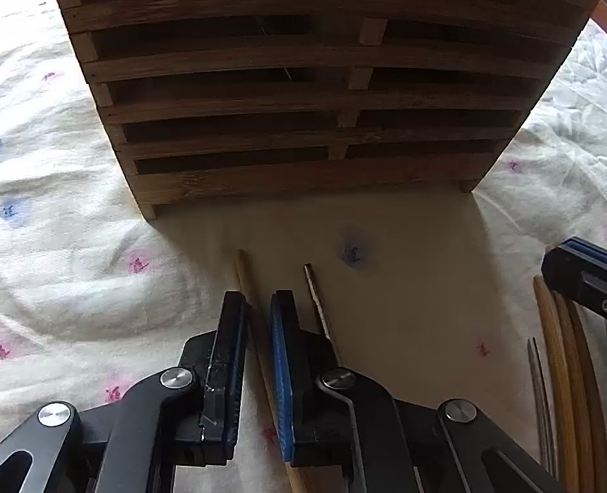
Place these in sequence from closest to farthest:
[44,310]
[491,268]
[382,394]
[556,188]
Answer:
[382,394]
[44,310]
[491,268]
[556,188]

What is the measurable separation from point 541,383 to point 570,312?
0.035m

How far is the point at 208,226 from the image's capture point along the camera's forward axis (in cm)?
13.9

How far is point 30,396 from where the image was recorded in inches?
4.00

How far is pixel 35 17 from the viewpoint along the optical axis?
18.6cm

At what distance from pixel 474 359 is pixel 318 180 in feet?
0.282

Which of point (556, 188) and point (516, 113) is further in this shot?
point (556, 188)

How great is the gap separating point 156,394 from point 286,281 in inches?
2.71

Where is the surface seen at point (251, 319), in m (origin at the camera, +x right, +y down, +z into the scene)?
(-0.016, 0.024, 0.127)

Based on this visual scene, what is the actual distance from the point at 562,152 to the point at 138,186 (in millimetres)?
214

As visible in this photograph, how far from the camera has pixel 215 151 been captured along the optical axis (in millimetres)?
113

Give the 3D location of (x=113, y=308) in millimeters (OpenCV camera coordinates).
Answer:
(-62, 22, 121)

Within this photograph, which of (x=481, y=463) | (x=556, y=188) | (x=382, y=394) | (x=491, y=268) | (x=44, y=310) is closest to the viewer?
(x=481, y=463)

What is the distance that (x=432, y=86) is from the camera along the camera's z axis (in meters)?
0.106

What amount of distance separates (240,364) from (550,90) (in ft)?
0.829

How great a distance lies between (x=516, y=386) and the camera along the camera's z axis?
0.128 m

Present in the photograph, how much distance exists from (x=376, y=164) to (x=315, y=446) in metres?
0.097

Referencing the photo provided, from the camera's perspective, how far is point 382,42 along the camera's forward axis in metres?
0.089

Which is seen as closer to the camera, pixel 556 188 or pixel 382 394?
pixel 382 394

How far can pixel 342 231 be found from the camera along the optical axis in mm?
146

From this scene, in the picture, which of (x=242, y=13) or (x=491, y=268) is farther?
(x=491, y=268)

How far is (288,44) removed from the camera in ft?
0.275

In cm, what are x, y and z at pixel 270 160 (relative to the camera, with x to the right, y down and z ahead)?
(-1.0, -2.7, 12.4)
